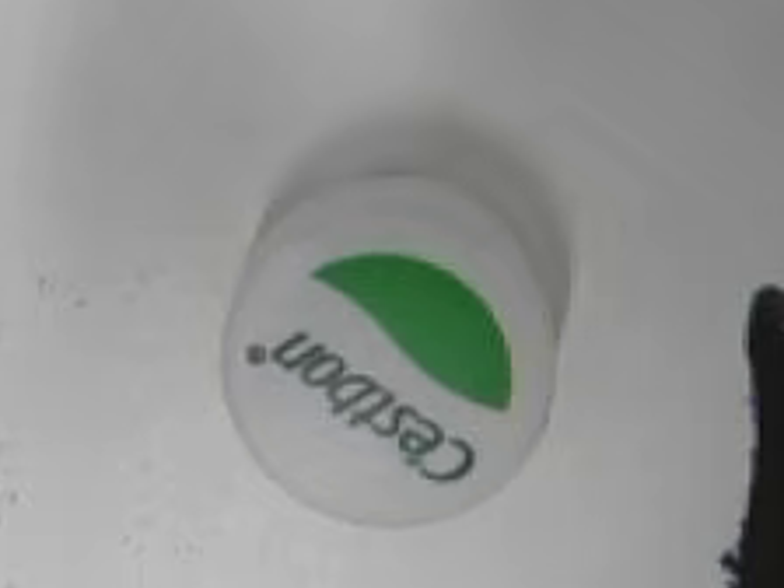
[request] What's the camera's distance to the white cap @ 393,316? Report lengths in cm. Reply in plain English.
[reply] From the lens, the white cap @ 393,316 is about 15.0cm away.
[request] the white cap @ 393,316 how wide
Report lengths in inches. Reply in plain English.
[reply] For the white cap @ 393,316, the width is 1.2in.
